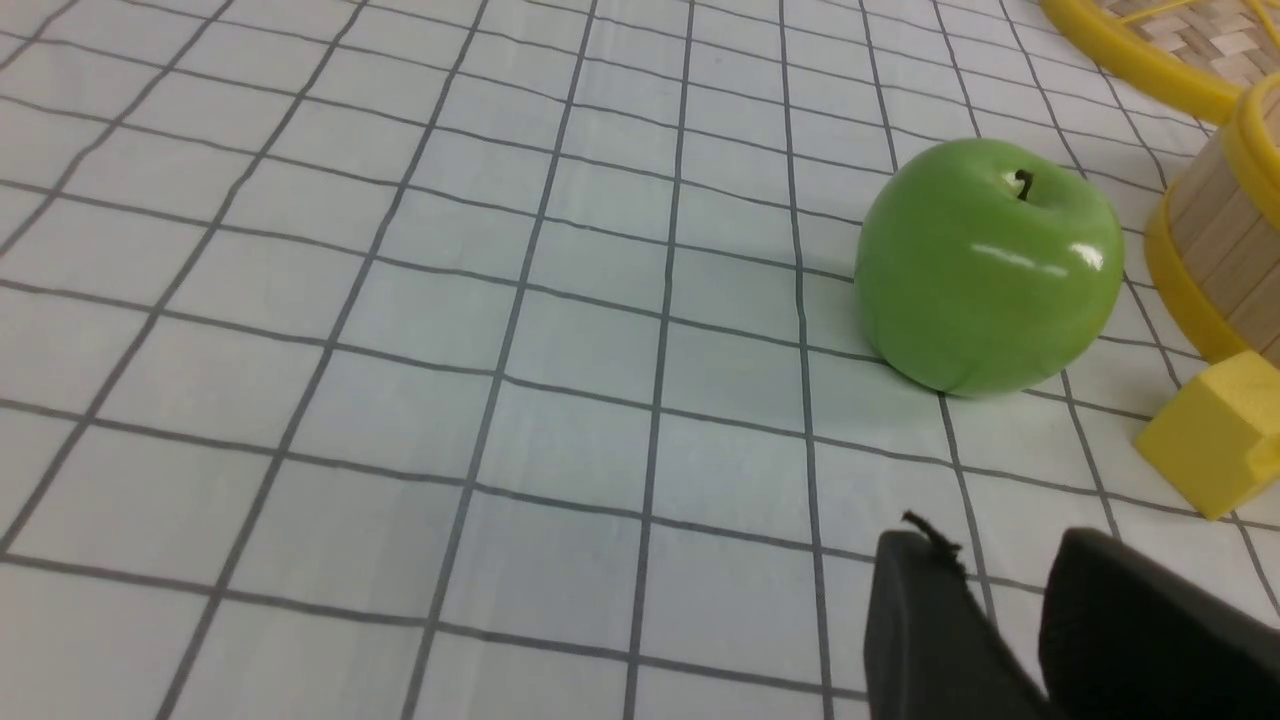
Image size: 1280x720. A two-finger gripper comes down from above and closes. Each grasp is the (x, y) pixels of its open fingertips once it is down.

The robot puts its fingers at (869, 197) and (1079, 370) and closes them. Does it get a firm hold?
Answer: Yes

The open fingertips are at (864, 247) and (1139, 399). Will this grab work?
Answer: No

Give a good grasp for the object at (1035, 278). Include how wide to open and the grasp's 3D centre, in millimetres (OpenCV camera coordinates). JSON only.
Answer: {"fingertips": [[854, 204], [1115, 344]], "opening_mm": 90, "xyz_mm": [106, -31, 286]}

